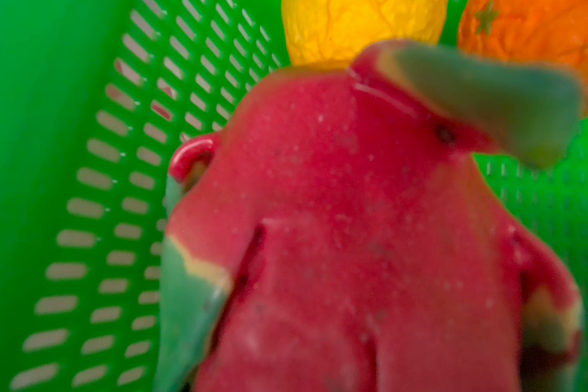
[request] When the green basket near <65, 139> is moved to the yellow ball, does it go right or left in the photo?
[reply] right
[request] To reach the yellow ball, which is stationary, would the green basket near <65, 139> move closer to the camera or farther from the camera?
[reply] farther
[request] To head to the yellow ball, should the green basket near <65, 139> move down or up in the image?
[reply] up
